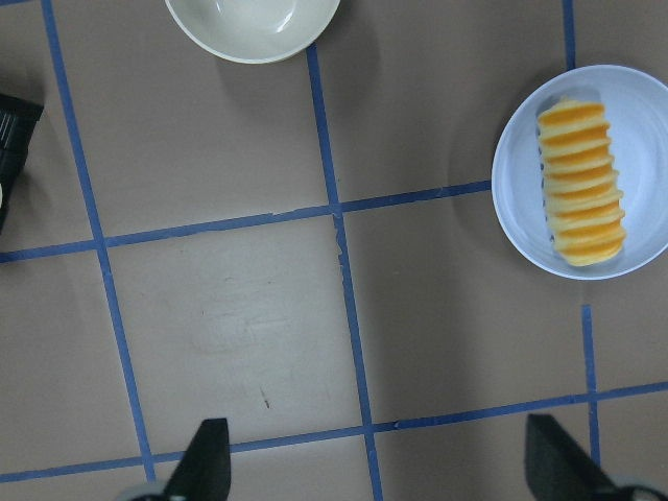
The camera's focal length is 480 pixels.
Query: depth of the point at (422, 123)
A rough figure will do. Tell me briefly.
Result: The depth is 470 millimetres.
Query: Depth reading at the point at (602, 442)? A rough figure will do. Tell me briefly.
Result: Somewhere near 522 millimetres.
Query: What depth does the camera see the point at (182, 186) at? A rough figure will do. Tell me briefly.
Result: The point at (182, 186) sits about 478 millimetres away.
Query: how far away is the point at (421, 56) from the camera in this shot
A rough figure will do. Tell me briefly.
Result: Approximately 459 millimetres.
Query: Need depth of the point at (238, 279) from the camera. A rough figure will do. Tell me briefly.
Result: Approximately 493 millimetres.
